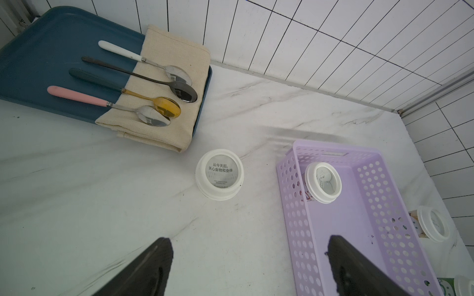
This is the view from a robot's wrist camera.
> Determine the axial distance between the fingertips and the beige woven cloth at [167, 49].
34.4 centimeters more.
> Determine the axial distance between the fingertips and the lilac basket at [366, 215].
23.2 centimeters more.
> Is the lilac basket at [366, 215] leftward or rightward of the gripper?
Right.
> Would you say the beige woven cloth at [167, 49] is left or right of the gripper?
The answer is left.
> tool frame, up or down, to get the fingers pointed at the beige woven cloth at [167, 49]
Go up.
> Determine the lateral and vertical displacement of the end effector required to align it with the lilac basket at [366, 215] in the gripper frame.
It's 29.8 centimeters right and 23.2 centimeters down.
